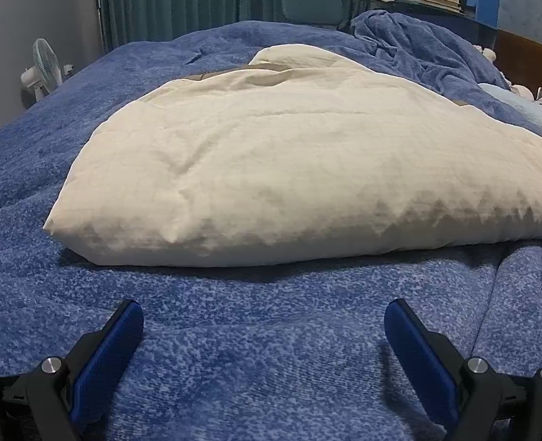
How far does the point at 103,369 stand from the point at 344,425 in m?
0.088

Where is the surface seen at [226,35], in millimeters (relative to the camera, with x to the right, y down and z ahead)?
(-149, -626, 852)

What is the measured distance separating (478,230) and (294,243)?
0.470ft

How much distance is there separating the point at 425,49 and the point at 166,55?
33.52 inches

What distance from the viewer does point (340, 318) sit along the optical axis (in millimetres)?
139

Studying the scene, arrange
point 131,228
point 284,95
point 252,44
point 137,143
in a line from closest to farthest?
point 131,228
point 137,143
point 284,95
point 252,44

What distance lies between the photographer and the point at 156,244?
0.532ft

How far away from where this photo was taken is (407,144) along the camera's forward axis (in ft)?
0.622

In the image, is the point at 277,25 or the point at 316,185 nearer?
the point at 316,185

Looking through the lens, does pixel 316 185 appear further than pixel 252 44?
No

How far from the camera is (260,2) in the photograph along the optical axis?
1824 millimetres

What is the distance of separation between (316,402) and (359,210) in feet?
0.360

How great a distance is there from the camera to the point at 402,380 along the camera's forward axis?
0.109 metres

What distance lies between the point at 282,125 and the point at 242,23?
91.6cm

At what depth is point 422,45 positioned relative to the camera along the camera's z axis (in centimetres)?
77.1

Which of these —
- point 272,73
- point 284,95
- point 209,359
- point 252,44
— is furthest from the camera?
point 252,44

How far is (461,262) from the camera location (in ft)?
0.629

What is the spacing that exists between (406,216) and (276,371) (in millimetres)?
123

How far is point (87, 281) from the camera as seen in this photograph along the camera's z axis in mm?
158

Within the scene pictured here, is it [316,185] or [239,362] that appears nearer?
[239,362]

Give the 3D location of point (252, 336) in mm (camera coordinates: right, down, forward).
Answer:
(-7, 48, 116)

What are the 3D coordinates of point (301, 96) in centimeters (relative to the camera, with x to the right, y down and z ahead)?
(2.8, -11.3, 25.3)

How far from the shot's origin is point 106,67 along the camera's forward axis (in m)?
0.739
